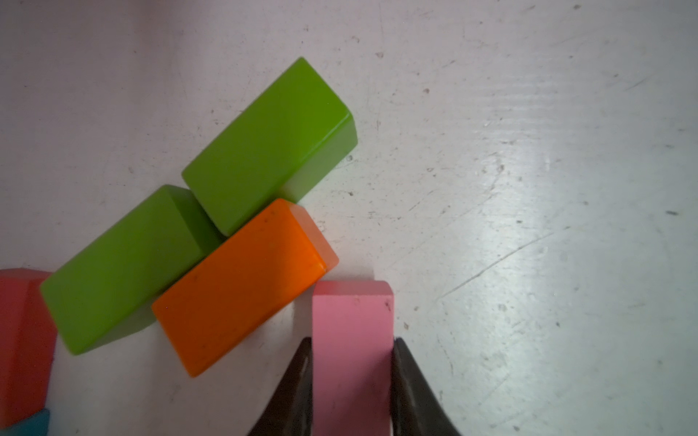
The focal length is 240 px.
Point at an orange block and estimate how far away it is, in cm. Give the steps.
Pixel: (241, 287)
Opposite edges: (214, 251), (268, 319)
Apparent size = sqrt((268 - 214)^2 + (319 - 251)^2) = 87 px
Actual size: about 2.9 cm
Depth = focal length * actual size / apparent size = 240 * 2.9 / 87 = 8.0 cm
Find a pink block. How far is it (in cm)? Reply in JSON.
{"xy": [352, 358], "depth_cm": 8.4}
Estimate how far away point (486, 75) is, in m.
0.11
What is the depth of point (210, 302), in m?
0.08
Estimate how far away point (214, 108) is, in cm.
12.0
